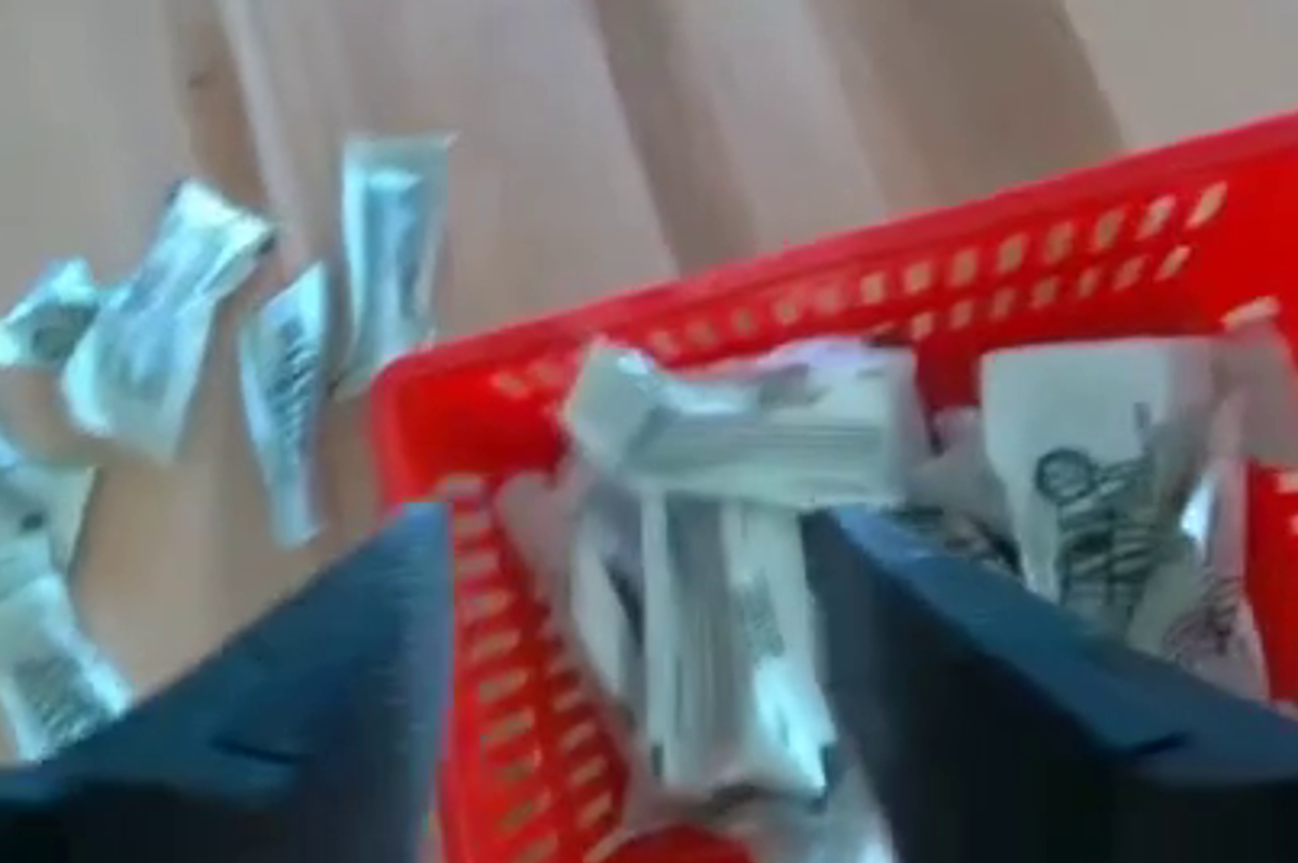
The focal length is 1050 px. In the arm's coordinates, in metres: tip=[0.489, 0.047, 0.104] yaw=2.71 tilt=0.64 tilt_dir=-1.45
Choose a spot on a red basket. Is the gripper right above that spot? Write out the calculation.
Red basket: pixel (1273, 220)
Going straight down, the gripper lands at: (764, 545)
Offset right in the picture ~ 0.077 m
Offset up in the picture ~ 0.046 m
Picture right, in the arm's axes = (cos(yaw), sin(yaw)) = (cos(2.71), sin(2.71)) = (-0.908, 0.418)
Picture up, in the arm's axes = (-sin(yaw), cos(yaw)) = (-0.418, -0.908)
Move = offset right * picture right + offset up * picture up = 0.077 * (-0.908, 0.418) + 0.046 * (-0.418, -0.908) = (-0.089, -0.010) m
Goal = tip + move = (0.489, 0.047) + (-0.089, -0.010) = (0.400, 0.037) m
Length of the move = sqrt((-0.089)**2 + (-0.010)**2) = 0.090 m
Lined up (within 0.02 m)? 0.090 >= 0.02, so no
